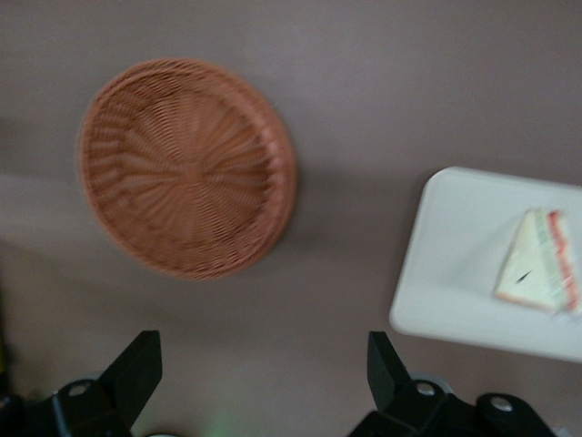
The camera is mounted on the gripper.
Operator: I'm about to grab the round reddish-brown wicker basket. How wide is it in millimetres?
Robot: The estimated width of the round reddish-brown wicker basket is 288 millimeters.
Operator: Give me the range from the camera to the round reddish-brown wicker basket. Report lengths in millimetres.
Robot: The distance between the camera and the round reddish-brown wicker basket comes out to 508 millimeters.
